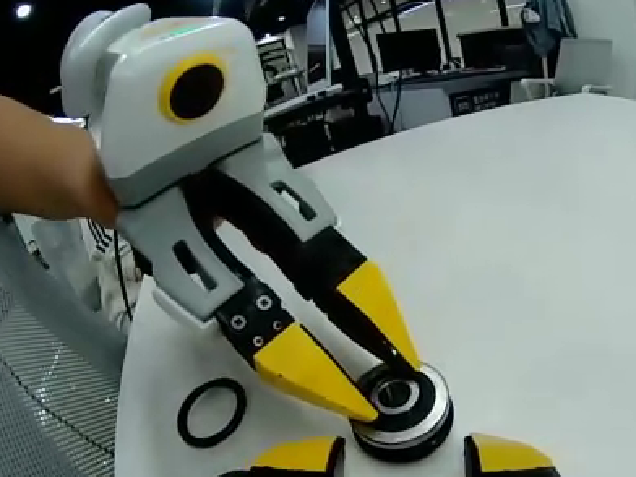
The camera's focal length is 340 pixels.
Prompt: Pixel (x=508, y=270) vs the held wheel @ (x=403, y=408): is the first one nearer the camera?
Response: nope

Prompt: depth of pixel (x=425, y=93)
Response: about 197.3 centimetres

Prompt: Which one is more distant from the lens: pixel (x=205, y=122) or pixel (x=382, y=266)?
Response: pixel (x=382, y=266)

Prompt: Does the gap between the lens and pixel (x=239, y=425) exceed 11 centimetres?
Response: yep

Prompt: How much distance separates the camera from pixel (x=122, y=450)?
Response: about 15.8 centimetres

Prompt: In this picture, how far from the camera is pixel (x=244, y=185)?
Response: about 14.0 centimetres

